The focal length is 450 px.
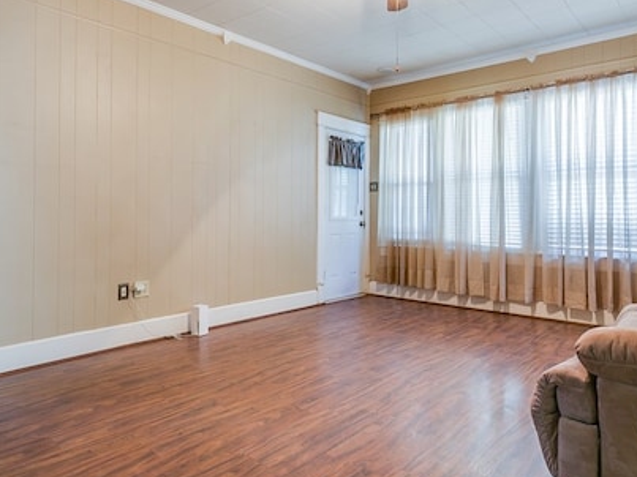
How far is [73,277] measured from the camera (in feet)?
11.1

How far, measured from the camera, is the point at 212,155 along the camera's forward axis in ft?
14.0

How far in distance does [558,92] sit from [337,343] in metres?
3.35

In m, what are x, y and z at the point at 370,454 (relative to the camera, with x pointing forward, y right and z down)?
(2.15, 0.24, 0.98)

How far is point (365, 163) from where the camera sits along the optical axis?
19.9 ft

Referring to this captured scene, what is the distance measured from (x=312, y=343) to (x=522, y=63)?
3678 mm

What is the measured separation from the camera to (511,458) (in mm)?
2119

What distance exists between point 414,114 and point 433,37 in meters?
1.31

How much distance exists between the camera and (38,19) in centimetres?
310

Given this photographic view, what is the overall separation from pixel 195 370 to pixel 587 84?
4.41m

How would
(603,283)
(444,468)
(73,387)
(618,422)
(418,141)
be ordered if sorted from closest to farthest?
(618,422)
(444,468)
(73,387)
(603,283)
(418,141)

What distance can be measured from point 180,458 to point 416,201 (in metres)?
4.18

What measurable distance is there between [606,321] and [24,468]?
15.3 feet

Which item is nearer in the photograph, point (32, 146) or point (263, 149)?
point (32, 146)

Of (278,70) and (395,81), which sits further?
(395,81)

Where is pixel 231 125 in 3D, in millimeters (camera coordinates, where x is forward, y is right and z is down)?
(4428, -870, -1139)

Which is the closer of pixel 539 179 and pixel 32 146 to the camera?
pixel 32 146

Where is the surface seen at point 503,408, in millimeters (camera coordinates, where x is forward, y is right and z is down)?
(2633, 1043, 948)

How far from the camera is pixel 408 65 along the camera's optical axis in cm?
524

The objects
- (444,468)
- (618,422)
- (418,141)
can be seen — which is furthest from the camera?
(418,141)

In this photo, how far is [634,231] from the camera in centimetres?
414

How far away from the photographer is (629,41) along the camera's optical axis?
4.14 meters

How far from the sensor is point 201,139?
4.18 m
